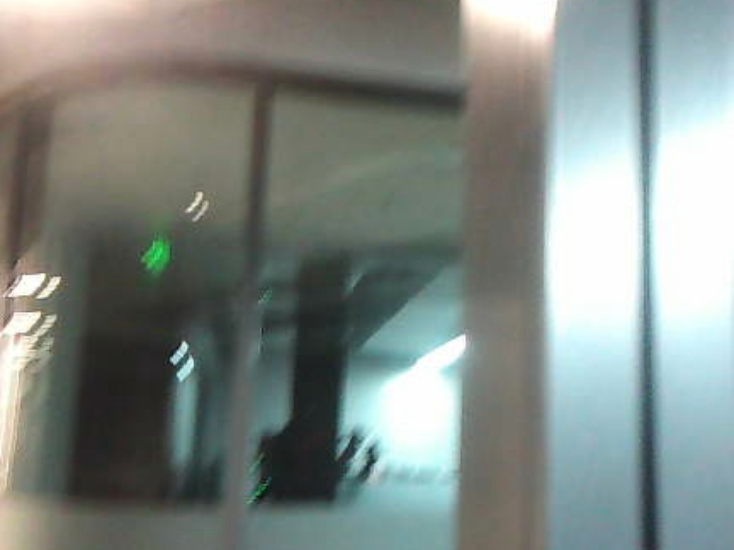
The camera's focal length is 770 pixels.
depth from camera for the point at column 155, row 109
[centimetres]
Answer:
275.0 cm
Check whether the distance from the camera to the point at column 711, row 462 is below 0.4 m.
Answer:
yes
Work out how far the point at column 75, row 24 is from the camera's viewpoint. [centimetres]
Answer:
250.1 cm
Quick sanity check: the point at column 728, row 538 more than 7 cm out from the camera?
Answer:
yes
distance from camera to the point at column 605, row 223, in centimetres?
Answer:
18.6 cm
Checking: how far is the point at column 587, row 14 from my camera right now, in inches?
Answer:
7.7 in
